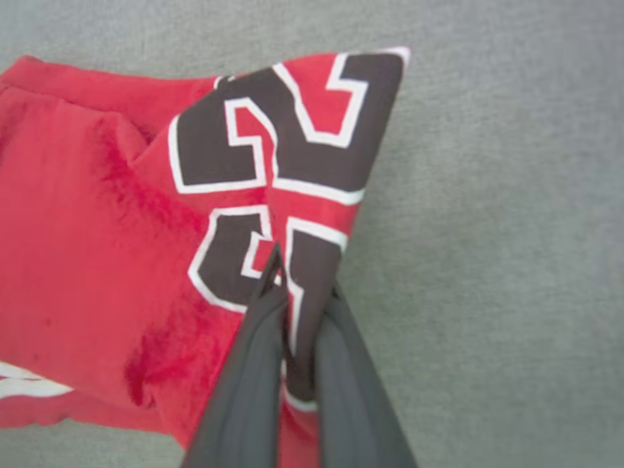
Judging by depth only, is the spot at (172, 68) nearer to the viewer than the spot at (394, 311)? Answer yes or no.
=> No.
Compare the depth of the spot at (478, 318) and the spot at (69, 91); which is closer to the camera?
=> Comparing how far the spot at (478, 318) and the spot at (69, 91) are from the camera, the nearer is the spot at (478, 318).
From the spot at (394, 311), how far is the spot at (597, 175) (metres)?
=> The direct distance between the spot at (394, 311) and the spot at (597, 175) works out to 0.096 metres.
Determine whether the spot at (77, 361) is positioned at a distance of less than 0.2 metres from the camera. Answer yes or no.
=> Yes.
